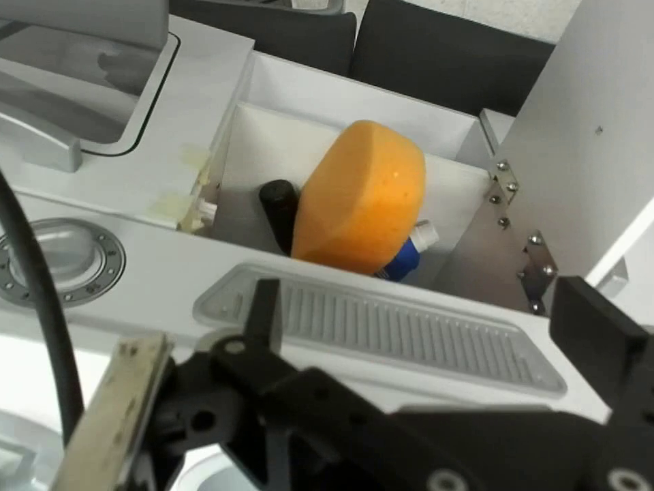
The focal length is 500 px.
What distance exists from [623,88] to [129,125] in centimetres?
30.8

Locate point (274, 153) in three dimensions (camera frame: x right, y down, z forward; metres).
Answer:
(-0.046, -0.081, 0.437)

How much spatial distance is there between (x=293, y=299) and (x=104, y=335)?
0.290 feet

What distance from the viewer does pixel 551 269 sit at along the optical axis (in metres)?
0.316

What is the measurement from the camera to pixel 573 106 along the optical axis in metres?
0.339

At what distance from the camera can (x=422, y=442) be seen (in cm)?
7.6

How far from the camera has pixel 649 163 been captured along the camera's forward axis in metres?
0.256

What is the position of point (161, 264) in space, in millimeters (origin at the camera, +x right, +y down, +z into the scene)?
(-82, 9, 247)

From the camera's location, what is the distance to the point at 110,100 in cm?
37.3

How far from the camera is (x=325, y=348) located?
0.768 feet

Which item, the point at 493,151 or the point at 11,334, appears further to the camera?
the point at 493,151

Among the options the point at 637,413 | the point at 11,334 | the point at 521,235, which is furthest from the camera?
the point at 521,235

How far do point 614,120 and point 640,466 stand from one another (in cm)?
27.4

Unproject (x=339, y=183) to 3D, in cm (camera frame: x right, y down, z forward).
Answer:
(1.0, -4.7, 37.7)

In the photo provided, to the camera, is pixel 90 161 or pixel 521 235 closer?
pixel 90 161

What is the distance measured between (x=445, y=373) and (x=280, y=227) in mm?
242

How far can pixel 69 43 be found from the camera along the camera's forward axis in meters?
0.382

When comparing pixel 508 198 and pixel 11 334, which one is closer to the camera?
pixel 11 334

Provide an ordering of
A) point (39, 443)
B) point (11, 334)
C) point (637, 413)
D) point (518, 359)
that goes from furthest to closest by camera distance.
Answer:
point (518, 359) → point (39, 443) → point (11, 334) → point (637, 413)

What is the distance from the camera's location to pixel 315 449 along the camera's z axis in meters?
0.086

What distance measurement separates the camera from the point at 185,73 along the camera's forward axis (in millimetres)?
413

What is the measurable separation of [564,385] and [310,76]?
0.367m

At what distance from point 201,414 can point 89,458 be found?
0.026 metres
